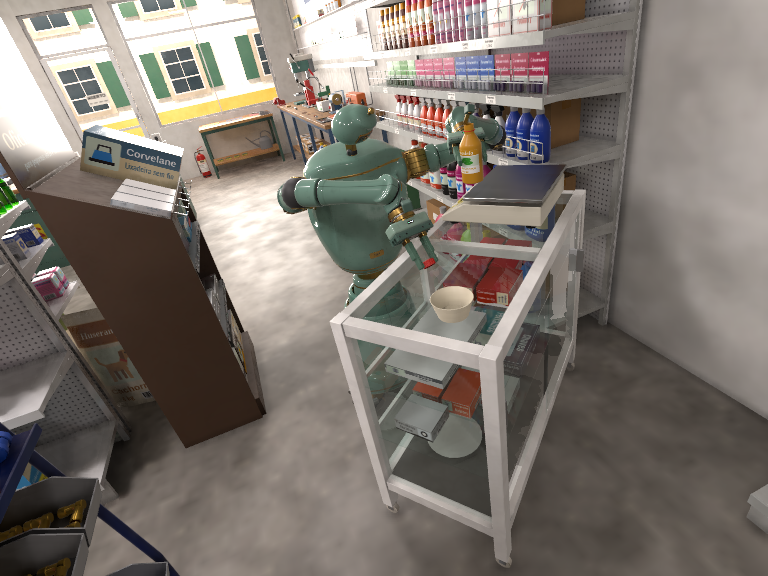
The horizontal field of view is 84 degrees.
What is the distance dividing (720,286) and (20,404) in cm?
277.2

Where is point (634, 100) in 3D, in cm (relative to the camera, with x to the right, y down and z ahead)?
(104.1, -77.9, 176.0)

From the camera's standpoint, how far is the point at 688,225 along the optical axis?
5.646 feet

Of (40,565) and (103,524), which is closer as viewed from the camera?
(40,565)

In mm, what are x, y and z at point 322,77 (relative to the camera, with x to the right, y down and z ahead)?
(-909, -3111, 6263)

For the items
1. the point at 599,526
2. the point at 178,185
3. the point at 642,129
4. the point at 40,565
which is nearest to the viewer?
the point at 40,565

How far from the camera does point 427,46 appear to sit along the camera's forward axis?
2.255 meters

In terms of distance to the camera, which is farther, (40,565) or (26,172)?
(26,172)

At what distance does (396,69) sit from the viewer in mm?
2848

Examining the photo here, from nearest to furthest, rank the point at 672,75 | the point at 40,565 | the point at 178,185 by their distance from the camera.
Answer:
the point at 40,565 < the point at 672,75 < the point at 178,185

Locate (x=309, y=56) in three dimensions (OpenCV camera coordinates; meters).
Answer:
(-1.093, -3.395, 6.214)

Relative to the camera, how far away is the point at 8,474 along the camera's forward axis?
742 mm

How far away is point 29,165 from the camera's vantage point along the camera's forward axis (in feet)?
4.993

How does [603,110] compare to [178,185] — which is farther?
[178,185]

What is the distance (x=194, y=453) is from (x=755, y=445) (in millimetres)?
2378

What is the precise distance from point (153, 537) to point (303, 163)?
615.4 centimetres

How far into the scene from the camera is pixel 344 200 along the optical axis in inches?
44.45

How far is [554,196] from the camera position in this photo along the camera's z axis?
1506 millimetres

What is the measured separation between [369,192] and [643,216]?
1.455 metres

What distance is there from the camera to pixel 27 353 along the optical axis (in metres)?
1.881

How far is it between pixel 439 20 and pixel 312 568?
2.465m

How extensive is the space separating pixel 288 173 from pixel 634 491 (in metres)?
6.163

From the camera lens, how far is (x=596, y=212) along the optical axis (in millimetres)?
2117
